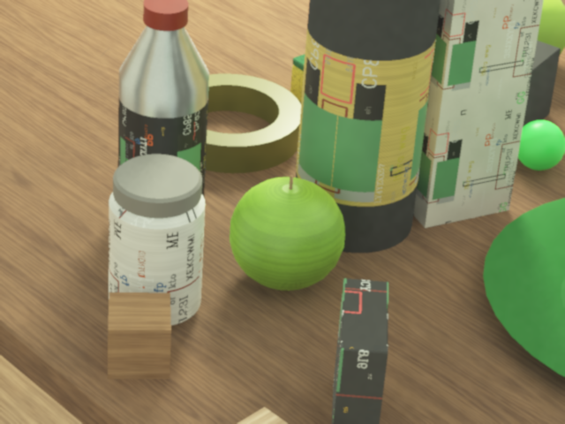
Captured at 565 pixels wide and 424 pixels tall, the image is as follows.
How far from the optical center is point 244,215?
1.111 metres

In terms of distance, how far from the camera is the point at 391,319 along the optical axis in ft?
3.681

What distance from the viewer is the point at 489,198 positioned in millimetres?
1227

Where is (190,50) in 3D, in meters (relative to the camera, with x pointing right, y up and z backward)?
(-0.062, 0.108, -1.118)

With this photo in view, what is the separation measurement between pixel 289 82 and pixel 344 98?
0.892ft

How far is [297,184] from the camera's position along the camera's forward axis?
112.2 cm

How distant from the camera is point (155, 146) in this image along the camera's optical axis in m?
1.133

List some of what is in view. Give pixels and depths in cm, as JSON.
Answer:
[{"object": "block", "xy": [139, 336], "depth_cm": 103.4}, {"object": "jar", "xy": [158, 230], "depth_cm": 104.7}]

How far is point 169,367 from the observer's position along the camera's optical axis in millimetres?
1050

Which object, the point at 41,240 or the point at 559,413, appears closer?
the point at 559,413

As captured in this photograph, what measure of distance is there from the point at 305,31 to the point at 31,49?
0.240m

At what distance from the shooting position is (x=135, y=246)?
1.056 metres

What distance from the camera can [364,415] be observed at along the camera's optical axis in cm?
98.8

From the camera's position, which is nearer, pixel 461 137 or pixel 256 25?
pixel 461 137

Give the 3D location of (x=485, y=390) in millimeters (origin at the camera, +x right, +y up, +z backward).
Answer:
(130, -114, -1065)

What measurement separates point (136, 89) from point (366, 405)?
10.97 inches

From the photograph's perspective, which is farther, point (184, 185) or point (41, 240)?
point (41, 240)

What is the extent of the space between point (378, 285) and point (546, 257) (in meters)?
0.208
